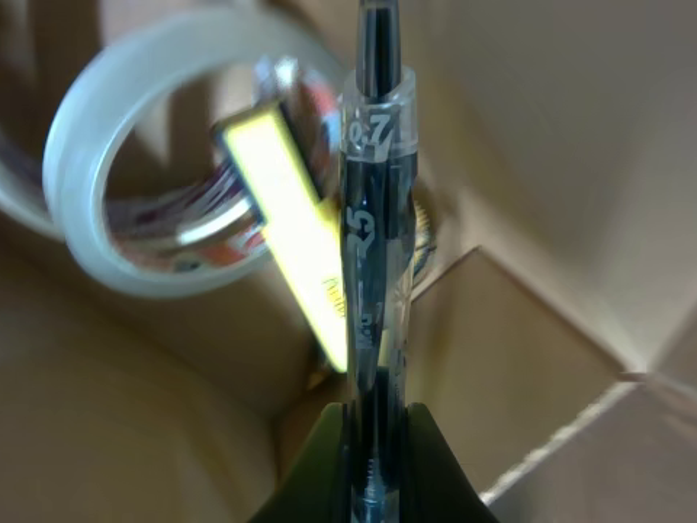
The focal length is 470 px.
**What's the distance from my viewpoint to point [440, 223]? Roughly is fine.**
Close to 21 cm.

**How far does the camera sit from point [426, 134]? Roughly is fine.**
Around 19 cm.

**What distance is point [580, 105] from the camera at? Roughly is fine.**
Estimated at 20 cm.

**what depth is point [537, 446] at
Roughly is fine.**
About 13 cm from the camera.

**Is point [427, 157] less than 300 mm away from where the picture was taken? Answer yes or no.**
Yes

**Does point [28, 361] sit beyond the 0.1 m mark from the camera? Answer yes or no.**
Yes

